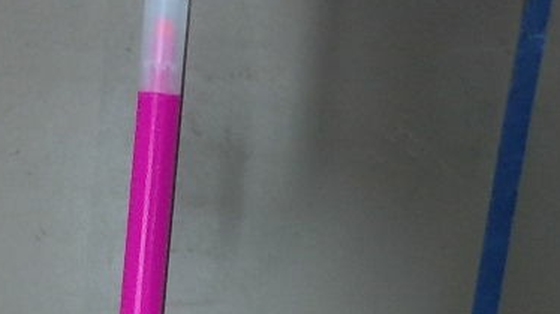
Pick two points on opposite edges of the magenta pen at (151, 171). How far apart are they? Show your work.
Actual span ~ 1.5 cm
Opposite edges: (132, 170), (174, 174)
Span in the image = sqrt((174 - 132)**2 + (174 - 170)**2) = 42 px
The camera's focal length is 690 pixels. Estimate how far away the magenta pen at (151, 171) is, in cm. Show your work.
Distance from the camera = focal length * actual span / span in the image = 690 * 1.5 / 42 = 24.6 cm
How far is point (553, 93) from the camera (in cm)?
26.0
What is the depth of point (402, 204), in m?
0.267
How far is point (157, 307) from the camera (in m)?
0.266
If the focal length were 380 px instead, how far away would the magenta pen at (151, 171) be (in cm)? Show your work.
Distance from the camera = focal length * actual span / span in the image = 380 * 1.5 / 42 = 13.6 cm
